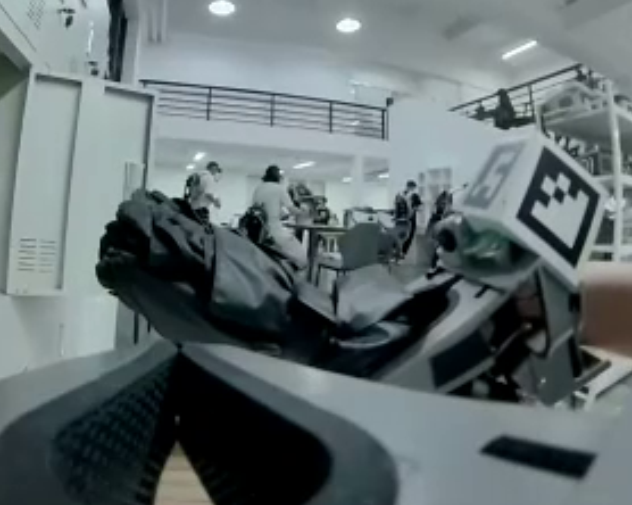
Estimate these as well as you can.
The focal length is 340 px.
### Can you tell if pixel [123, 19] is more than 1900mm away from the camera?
yes

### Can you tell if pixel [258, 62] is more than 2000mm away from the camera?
yes

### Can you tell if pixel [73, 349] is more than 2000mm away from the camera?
no

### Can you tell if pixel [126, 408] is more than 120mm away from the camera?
no

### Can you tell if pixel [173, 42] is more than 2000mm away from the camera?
yes

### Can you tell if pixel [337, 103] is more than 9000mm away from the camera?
no

